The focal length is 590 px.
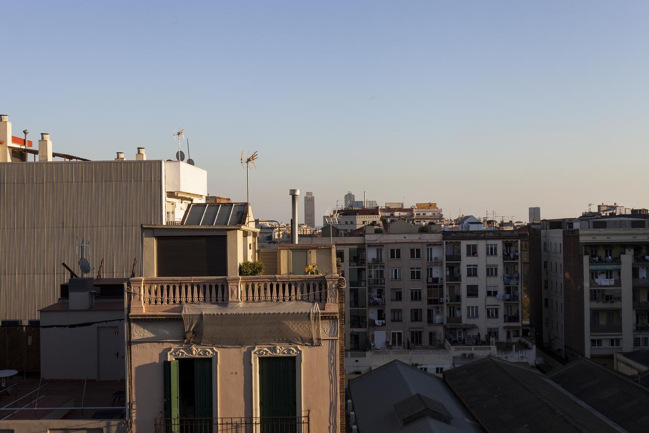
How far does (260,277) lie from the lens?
44.7ft

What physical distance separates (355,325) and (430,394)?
25078 mm

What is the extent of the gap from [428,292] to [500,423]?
1166 inches

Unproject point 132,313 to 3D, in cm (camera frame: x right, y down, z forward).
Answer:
(-429, 216, 1327)

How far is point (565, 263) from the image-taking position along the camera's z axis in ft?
177

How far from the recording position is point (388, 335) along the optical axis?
5394 cm

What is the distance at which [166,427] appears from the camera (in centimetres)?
1305

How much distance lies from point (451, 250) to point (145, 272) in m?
43.5

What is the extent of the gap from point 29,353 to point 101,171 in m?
22.9

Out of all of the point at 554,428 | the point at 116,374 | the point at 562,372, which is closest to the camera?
the point at 116,374

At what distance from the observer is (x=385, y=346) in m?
53.3

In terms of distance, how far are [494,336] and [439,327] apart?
5.03m

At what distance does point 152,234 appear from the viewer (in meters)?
15.0

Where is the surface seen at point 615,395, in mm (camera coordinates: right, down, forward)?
(14028, 8610, 28641)

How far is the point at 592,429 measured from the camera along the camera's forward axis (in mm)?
22906

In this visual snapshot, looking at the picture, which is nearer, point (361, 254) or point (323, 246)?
point (323, 246)

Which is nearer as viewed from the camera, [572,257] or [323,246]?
[323,246]

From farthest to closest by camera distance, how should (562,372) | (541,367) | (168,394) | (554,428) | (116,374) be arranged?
(541,367), (562,372), (554,428), (116,374), (168,394)

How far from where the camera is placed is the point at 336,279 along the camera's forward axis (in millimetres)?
13430

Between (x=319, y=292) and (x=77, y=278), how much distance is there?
29.5 ft

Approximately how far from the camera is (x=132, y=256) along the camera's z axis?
3894cm

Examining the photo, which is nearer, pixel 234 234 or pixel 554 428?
pixel 234 234

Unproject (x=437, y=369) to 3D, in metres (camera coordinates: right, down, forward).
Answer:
(9.46, 12.78, 49.56)
